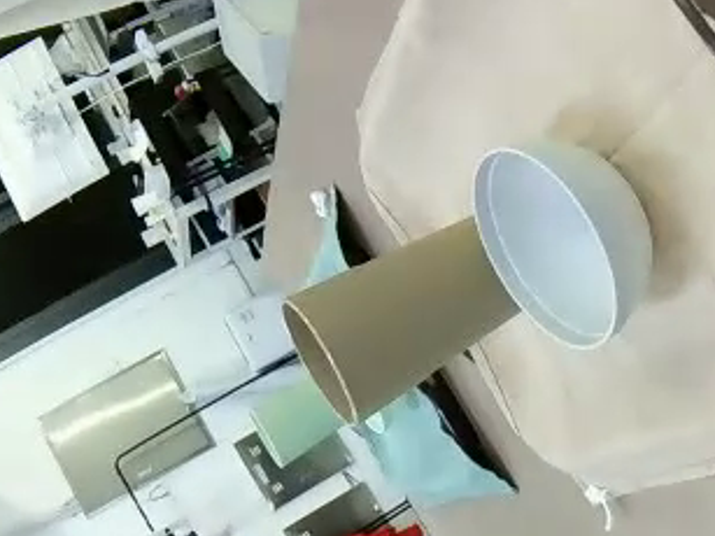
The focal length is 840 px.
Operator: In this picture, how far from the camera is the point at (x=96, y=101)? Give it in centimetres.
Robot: 317.3 centimetres
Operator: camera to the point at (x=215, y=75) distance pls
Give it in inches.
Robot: 123.7 inches
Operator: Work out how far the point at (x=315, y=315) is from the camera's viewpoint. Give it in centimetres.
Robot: 47.3 centimetres
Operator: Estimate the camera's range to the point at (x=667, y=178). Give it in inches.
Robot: 15.3 inches
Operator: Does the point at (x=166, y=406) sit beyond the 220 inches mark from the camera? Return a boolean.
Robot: false
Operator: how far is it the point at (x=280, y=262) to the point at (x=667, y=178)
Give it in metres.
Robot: 0.894 metres
